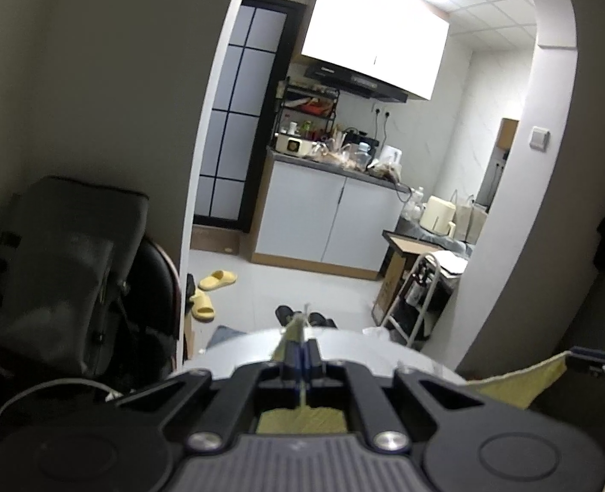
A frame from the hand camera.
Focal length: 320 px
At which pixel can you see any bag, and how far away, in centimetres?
66,262, 48 cm

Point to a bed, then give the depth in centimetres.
not in view

